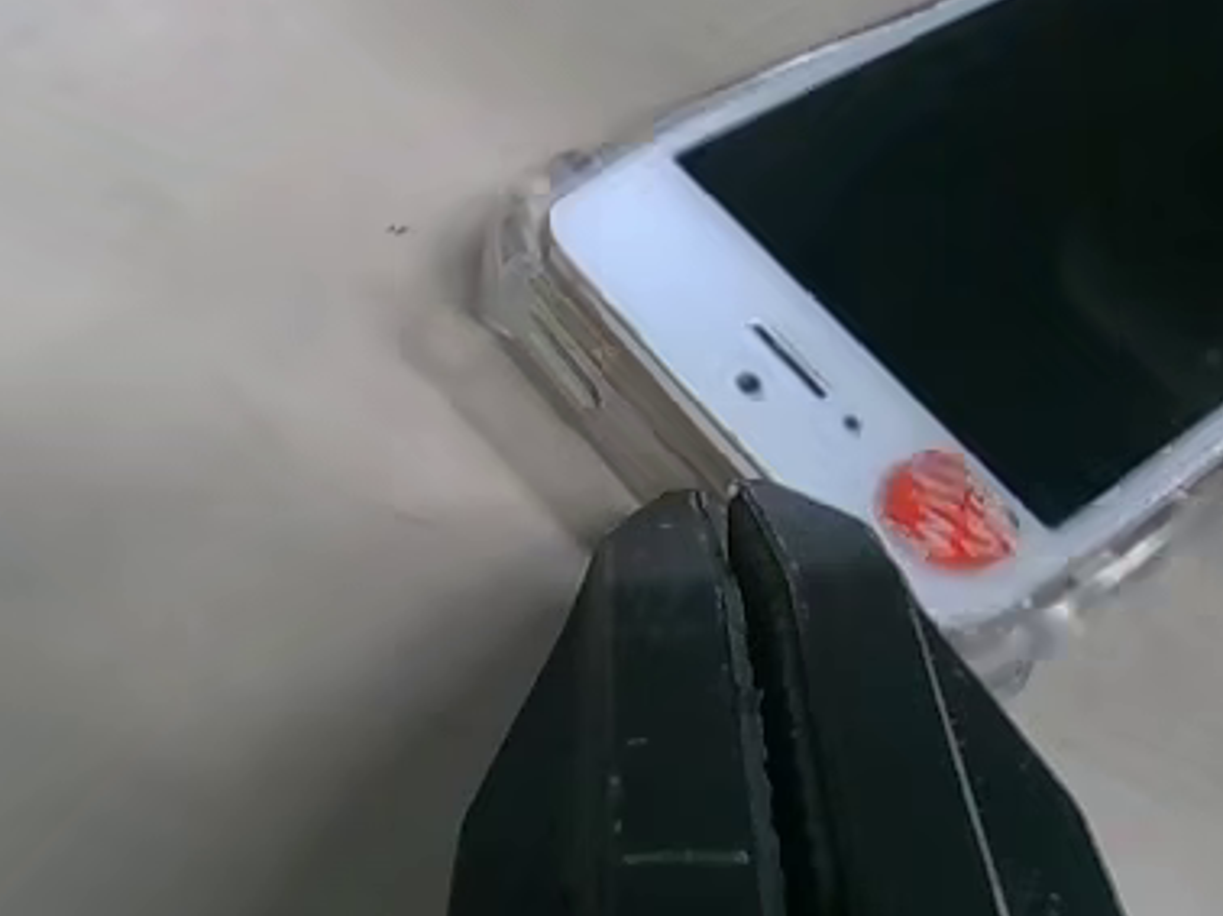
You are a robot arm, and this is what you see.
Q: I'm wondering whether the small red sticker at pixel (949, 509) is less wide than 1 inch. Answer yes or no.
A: Yes
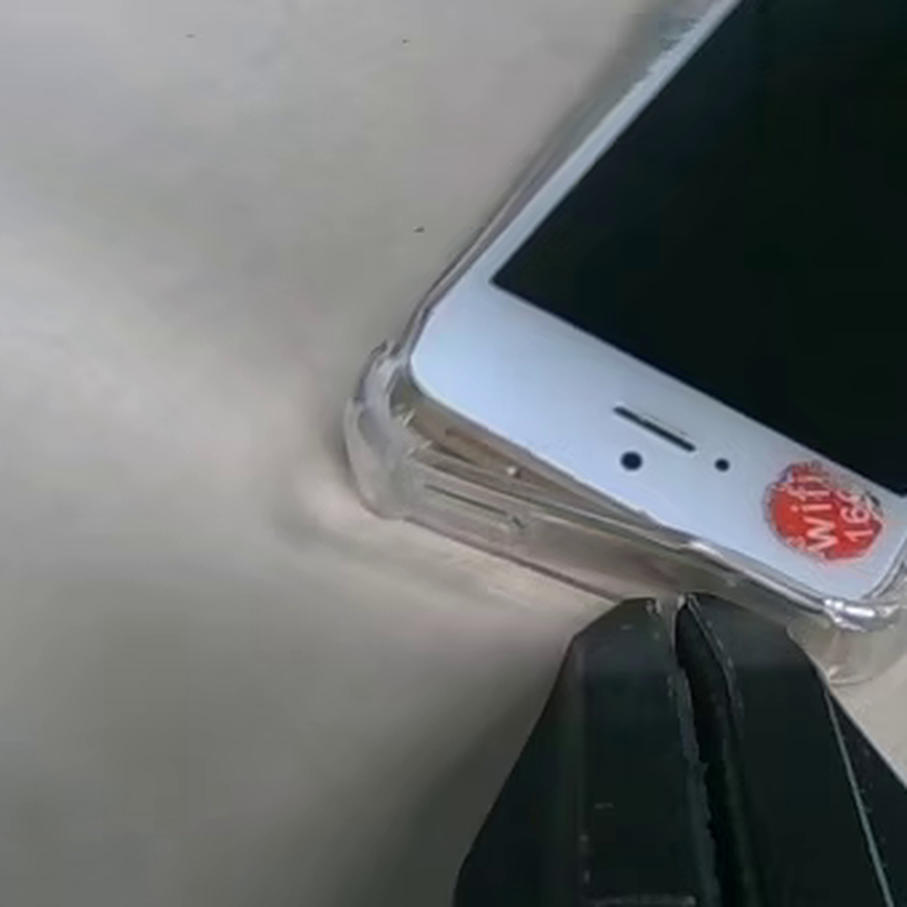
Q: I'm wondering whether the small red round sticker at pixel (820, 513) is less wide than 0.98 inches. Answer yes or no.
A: Yes
